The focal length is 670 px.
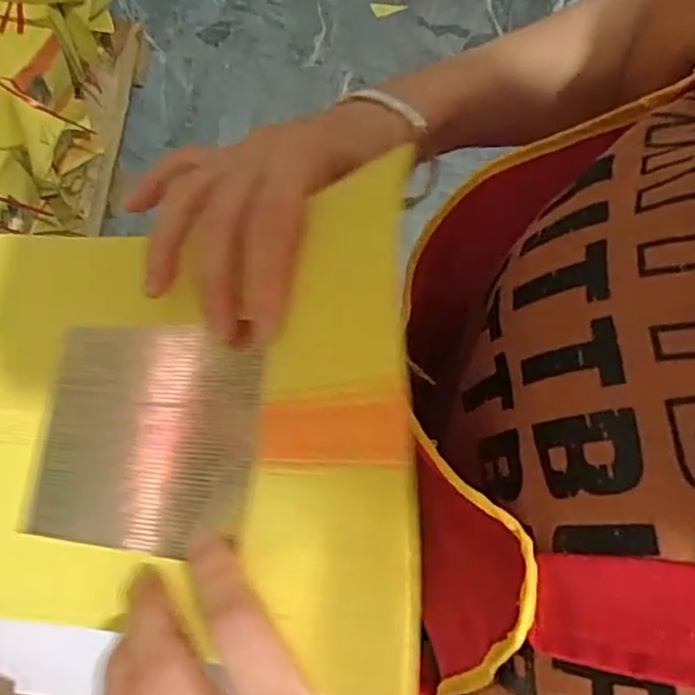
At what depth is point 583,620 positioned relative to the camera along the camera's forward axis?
177 millimetres

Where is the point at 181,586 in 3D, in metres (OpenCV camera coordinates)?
(-0.058, 0.082, 0.231)

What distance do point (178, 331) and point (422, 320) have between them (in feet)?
0.420

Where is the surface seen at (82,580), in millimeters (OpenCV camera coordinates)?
(-102, 88, 252)

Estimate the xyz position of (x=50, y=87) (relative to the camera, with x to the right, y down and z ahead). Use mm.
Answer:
(-516, -452, 1082)

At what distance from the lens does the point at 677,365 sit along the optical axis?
0.171 metres

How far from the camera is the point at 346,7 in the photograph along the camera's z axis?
1.642 metres

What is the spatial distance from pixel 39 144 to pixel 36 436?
0.872 m

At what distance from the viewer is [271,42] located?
1.576 meters

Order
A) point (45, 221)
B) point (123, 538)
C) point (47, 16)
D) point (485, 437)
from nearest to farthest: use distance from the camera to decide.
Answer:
point (485, 437) → point (123, 538) → point (47, 16) → point (45, 221)

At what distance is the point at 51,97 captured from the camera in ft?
3.594

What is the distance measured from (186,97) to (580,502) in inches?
60.29

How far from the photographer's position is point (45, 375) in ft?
0.921

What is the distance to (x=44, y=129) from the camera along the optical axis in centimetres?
99.0

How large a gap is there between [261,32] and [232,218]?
1528 mm

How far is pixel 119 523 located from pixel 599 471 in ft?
0.571

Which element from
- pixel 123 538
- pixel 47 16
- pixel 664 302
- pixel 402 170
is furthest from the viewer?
pixel 47 16

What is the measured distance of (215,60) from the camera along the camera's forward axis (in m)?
1.538

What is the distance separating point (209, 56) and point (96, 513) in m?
1.514

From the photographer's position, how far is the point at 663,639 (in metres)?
0.160

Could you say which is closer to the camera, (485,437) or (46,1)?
(485,437)

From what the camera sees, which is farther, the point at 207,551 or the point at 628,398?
the point at 207,551

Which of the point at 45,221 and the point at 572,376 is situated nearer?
the point at 572,376
